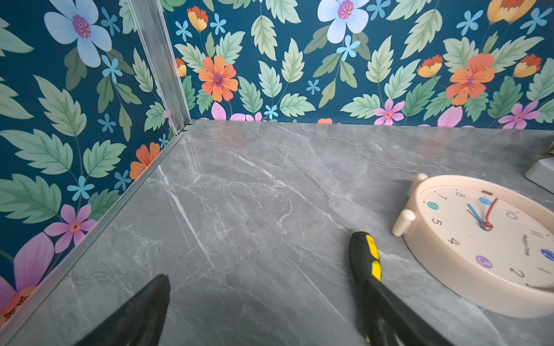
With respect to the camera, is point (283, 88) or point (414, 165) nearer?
point (414, 165)

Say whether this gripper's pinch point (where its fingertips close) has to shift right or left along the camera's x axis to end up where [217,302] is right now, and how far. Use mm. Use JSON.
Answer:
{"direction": "left", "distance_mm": 43}

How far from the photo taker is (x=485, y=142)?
34.3 centimetres

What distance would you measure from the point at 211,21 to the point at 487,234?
501 mm

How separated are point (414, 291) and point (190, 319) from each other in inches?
7.81

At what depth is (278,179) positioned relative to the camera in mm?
291

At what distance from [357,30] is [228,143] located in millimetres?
309

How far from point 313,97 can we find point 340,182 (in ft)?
0.747

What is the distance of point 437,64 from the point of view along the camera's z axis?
1.199ft

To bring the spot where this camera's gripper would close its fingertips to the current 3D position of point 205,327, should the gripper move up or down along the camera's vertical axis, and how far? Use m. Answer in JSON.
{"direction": "down", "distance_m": 0.067}

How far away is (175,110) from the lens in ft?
1.528

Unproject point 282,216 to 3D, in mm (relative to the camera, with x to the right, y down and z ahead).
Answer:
(20, 48, 240)

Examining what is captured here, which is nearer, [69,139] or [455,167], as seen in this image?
[69,139]

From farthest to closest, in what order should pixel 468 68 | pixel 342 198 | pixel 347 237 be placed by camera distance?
1. pixel 468 68
2. pixel 342 198
3. pixel 347 237

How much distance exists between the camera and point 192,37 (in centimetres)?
40.1

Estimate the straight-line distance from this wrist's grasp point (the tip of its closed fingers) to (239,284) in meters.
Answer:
0.103

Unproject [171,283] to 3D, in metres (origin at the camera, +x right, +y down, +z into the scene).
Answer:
(-0.091, 0.098, 0.185)

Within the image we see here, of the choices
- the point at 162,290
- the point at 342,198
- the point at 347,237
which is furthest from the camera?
the point at 342,198

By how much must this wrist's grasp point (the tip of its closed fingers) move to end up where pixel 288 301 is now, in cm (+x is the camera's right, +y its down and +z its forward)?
(2.0, 5.4, 7.7)

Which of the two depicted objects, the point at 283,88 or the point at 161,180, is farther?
the point at 283,88

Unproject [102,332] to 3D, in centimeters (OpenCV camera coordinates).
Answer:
(-5.2, 4.7, 6.1)

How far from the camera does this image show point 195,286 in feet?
0.599

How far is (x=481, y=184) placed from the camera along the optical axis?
0.216m

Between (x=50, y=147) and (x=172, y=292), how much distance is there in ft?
0.764

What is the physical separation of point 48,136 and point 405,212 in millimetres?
419

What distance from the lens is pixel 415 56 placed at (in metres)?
0.364

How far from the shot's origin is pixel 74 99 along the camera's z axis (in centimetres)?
26.8
